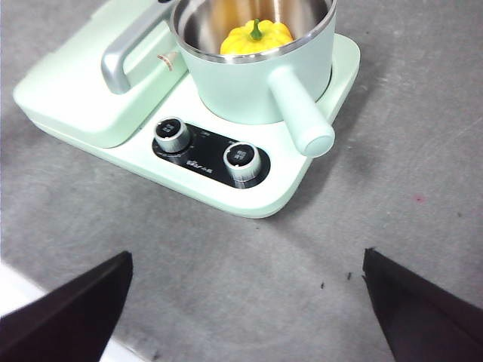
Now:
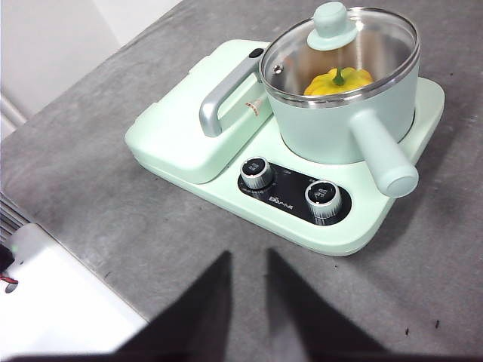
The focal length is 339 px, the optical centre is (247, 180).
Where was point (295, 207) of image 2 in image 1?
[214, 170]
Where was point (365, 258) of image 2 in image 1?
[284, 218]
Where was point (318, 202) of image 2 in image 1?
[237, 165]
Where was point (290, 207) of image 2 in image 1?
[209, 170]
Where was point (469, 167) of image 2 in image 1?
[380, 126]
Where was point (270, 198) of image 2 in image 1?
[188, 162]
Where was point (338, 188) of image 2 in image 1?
[257, 149]
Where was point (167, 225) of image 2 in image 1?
[75, 195]
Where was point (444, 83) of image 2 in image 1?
[361, 41]
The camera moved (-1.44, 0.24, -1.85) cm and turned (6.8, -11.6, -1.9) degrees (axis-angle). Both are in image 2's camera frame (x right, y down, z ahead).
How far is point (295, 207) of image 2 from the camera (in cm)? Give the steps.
Same point in image 1: (214, 170)
Lens distortion: small
Without the rotation = (214, 170) rotated by (-6.8, 11.6, 1.9) degrees = (283, 211)
Parallax in x = 283 - 295 = -12 px
Pixels from centre = 283 - 247 = 36 px
Depth = (focal length * move right - pixels from centre * move ahead) / parallax = (339 * (-1.44) - 36 * (-1.85)) / (-12) = (-488.16 - (-66.6)) / (-12) = -421.56 / (-12) = 35.1 cm
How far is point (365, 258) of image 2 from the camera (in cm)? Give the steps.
Same point in image 1: (284, 218)
Lens distortion: small
Without the rotation = (284, 218) rotated by (-6.8, 11.6, 1.9) degrees = (356, 265)
Parallax in x = 356 - 365 = -9 px, too small to triangulate
Depth ≈ 34.8 cm
